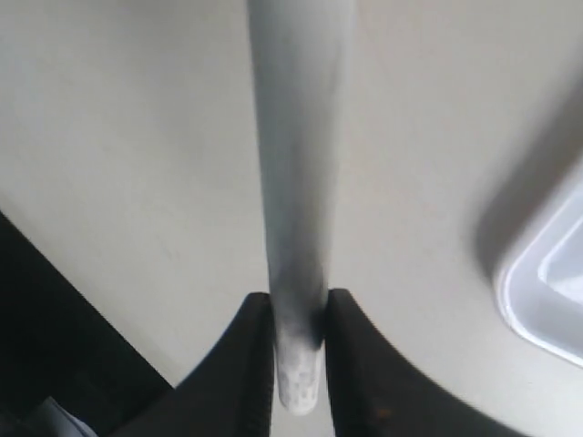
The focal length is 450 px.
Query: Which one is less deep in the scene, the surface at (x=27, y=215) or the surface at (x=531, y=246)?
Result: The surface at (x=531, y=246), it seems.
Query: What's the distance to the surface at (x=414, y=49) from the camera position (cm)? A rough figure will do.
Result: Depth: 16 cm.
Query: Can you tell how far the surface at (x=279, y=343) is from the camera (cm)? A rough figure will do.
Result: Roughly 11 cm.
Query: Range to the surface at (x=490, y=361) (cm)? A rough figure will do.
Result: 20 cm, roughly.
